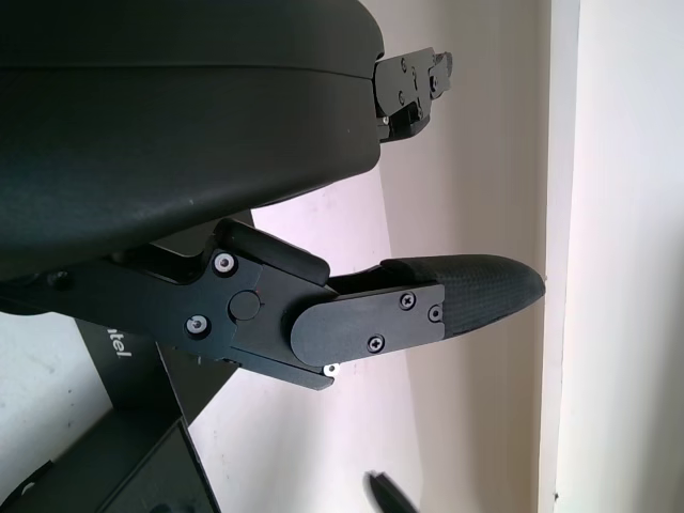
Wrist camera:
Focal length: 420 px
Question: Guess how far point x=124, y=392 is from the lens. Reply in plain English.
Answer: The camera is 6.9 inches from point x=124, y=392.

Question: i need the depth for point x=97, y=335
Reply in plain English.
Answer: About 6.5 inches.

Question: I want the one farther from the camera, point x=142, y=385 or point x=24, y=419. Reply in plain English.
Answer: Looks like point x=142, y=385.

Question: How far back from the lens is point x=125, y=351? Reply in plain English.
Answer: 6.6 inches or so.

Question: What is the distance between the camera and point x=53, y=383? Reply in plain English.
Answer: I'd say 6.0 inches.

